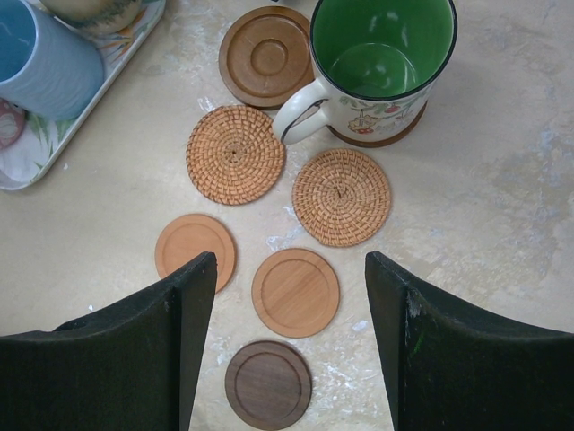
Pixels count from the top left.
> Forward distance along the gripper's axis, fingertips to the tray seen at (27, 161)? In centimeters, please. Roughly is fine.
23 cm forward.
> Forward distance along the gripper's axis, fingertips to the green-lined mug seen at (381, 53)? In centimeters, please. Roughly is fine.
25 cm forward.
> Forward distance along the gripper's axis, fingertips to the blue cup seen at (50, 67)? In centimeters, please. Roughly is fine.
24 cm forward.
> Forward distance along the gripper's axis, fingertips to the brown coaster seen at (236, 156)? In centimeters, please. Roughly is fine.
20 cm forward.
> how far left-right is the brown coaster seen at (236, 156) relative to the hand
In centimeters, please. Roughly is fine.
It comes to 6 cm to the left.
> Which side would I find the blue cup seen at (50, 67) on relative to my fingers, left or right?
Looks like left.
